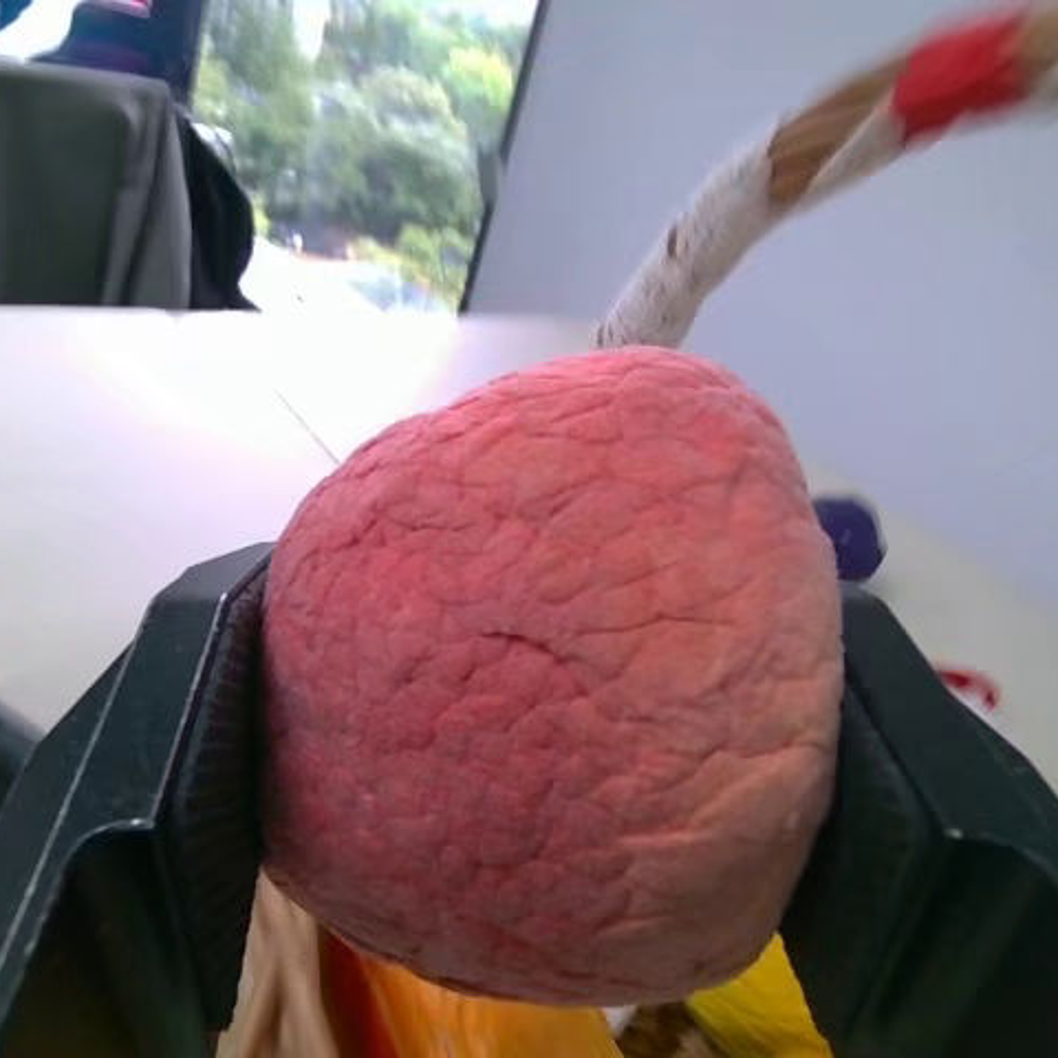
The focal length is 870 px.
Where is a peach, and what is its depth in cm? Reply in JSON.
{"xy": [549, 673], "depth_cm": 6.4}
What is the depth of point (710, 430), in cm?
7.0
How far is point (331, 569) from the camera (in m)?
0.07
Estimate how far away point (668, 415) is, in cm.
7.1
